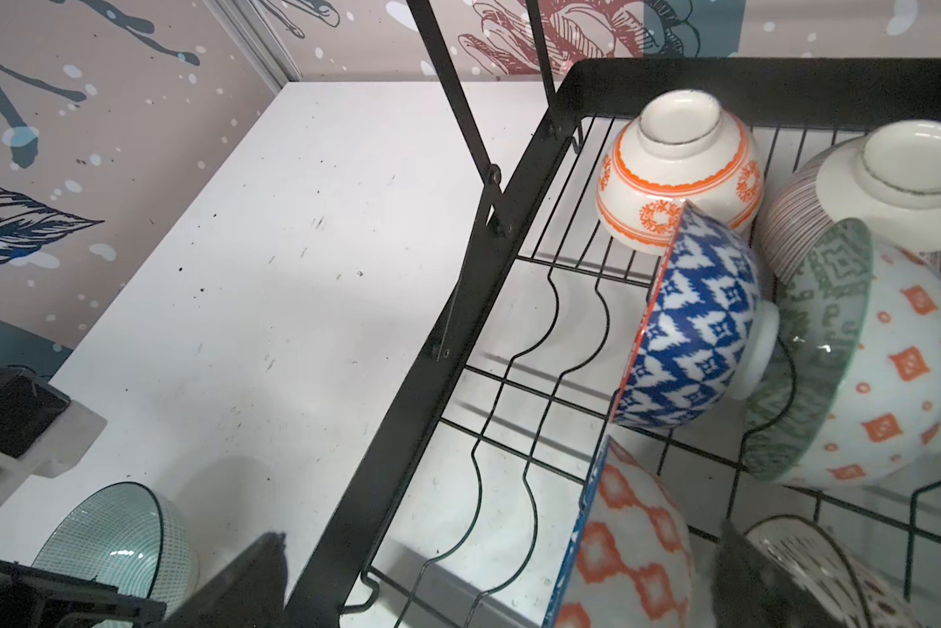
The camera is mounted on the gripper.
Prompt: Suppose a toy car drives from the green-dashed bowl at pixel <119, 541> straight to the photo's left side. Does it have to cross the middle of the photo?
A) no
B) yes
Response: A

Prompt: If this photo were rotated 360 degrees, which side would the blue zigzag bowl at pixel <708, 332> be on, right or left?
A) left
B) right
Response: B

